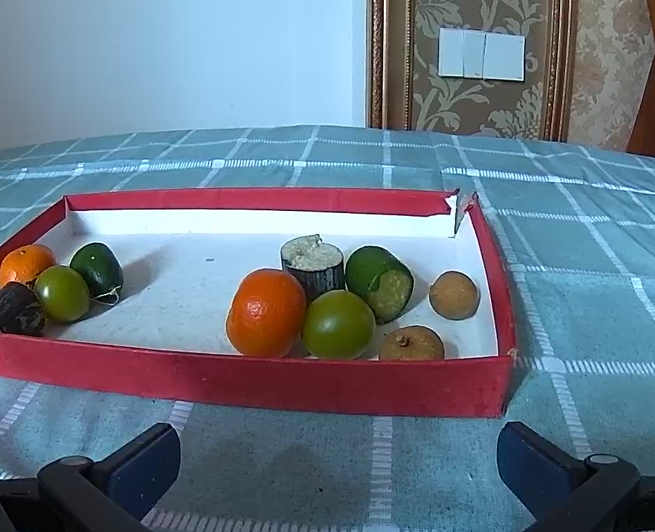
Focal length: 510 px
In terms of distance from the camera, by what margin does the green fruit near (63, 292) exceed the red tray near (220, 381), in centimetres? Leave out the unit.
5.7

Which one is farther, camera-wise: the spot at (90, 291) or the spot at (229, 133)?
spot at (229, 133)

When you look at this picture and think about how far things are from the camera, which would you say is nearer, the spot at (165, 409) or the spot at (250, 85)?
spot at (165, 409)

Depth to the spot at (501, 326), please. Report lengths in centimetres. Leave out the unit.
23.4

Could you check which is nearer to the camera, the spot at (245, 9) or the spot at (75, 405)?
spot at (75, 405)

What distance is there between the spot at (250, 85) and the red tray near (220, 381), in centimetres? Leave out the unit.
80.9

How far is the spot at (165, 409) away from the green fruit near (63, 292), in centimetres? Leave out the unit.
10.4

